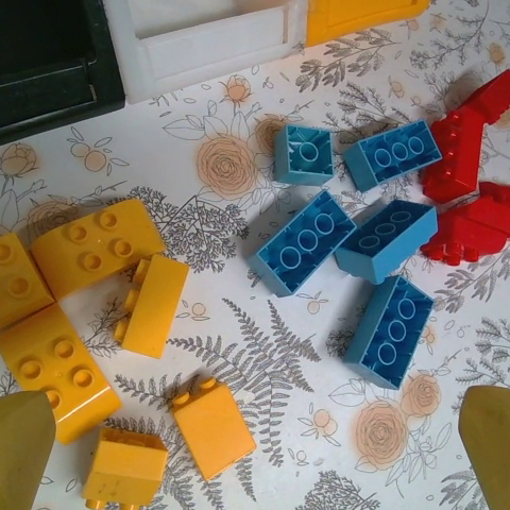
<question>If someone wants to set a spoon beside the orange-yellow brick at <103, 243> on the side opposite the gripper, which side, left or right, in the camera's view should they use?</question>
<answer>left</answer>
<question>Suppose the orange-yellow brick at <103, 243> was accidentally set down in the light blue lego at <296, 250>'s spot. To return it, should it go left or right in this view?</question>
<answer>left</answer>
